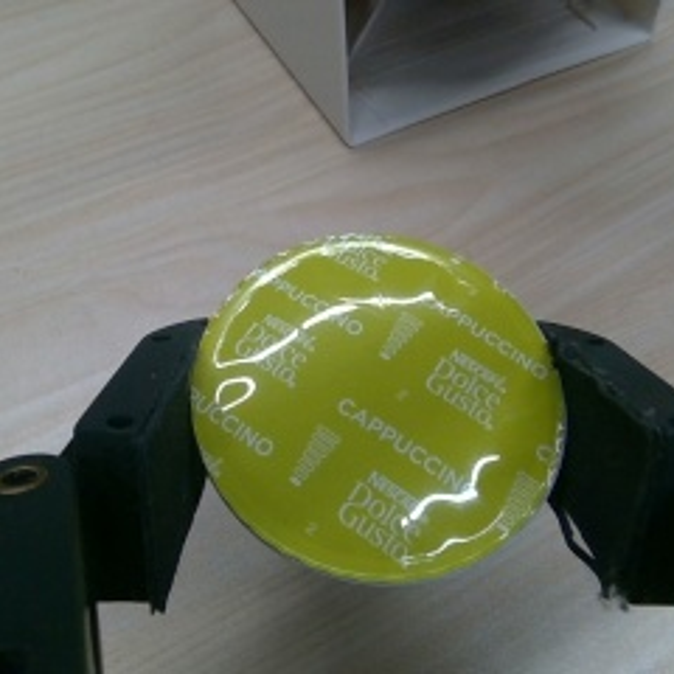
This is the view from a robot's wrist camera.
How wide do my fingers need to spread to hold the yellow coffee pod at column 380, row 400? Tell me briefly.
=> About 51 millimeters.
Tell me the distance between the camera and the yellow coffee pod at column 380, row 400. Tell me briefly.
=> Depth: 82 millimeters.
